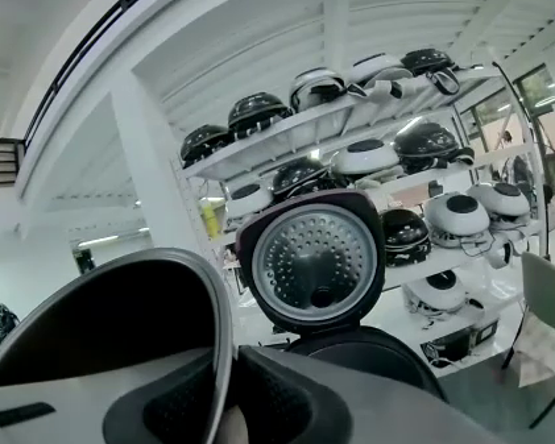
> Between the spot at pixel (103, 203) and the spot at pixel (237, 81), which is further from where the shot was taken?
spot at pixel (103, 203)
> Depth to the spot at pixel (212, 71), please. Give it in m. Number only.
1.6
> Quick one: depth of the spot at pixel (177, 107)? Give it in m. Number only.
1.9
